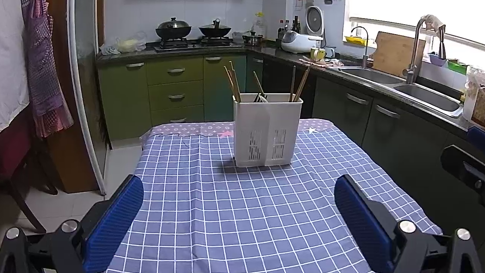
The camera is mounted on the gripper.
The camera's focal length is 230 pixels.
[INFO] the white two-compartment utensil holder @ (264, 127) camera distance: 48.7 cm
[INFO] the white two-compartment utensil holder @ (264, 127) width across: 13.8 cm
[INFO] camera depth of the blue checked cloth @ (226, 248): 31.5 cm
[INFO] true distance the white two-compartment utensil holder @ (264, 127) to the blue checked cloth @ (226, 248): 25.9 cm
